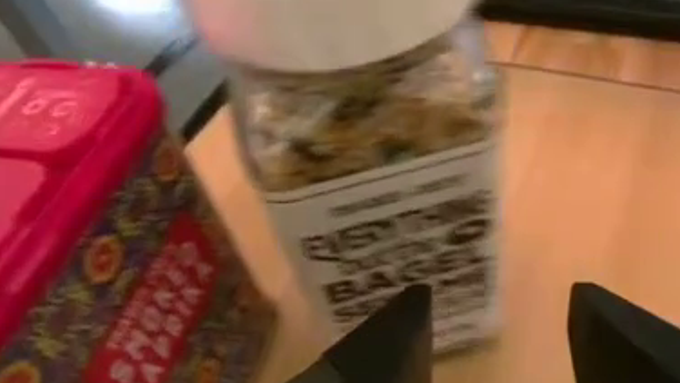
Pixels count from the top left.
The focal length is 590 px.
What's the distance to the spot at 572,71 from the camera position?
Approximately 17.5 in.
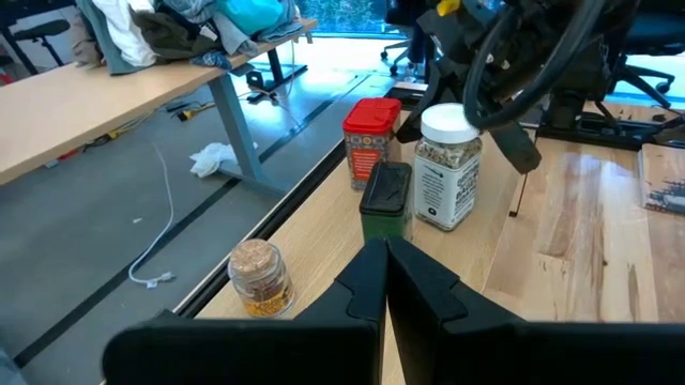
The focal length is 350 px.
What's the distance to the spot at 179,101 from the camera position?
Approximately 124.9 in.
